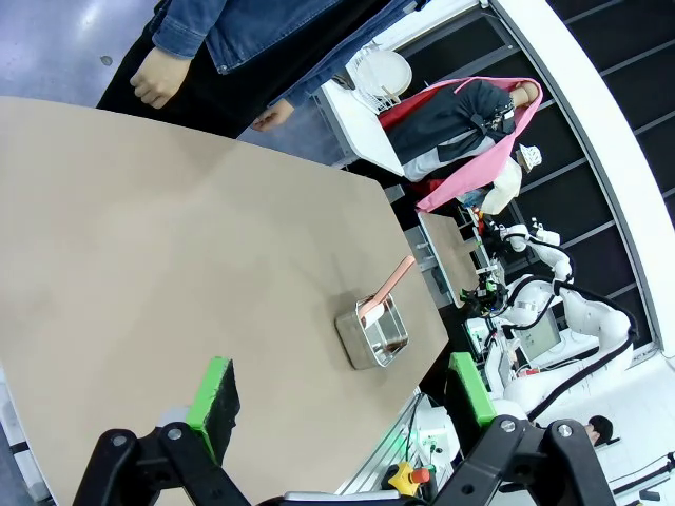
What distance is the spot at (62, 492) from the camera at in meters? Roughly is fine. That's 0.2 metres.
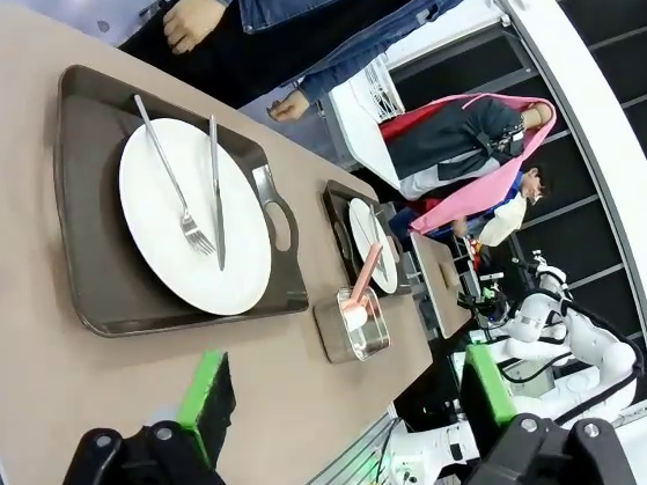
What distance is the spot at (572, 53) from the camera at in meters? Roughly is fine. That's 4.0 metres.
